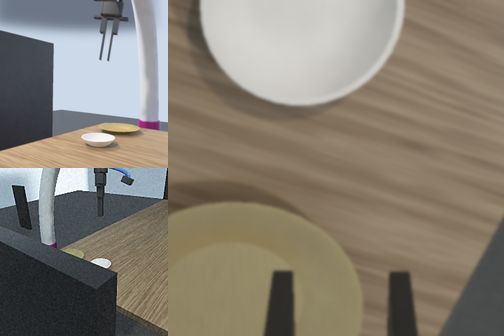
**Say the depth of the spot at (439, 77).
A. 38.9 centimetres
B. 147.8 centimetres
C. 75.9 centimetres**
A. 38.9 centimetres

**Say the depth of the bowl @ (303, 5).
A. 17.8 centimetres
B. 35.8 centimetres**
B. 35.8 centimetres

**Say the depth of the plate @ (213, 305).
A. 43.0 centimetres
B. 84.1 centimetres**
A. 43.0 centimetres

**Say the depth of the spot at (323, 330).
A. 144.6 centimetres
B. 44.0 centimetres
C. 97.2 centimetres
D. 65.4 centimetres**
B. 44.0 centimetres

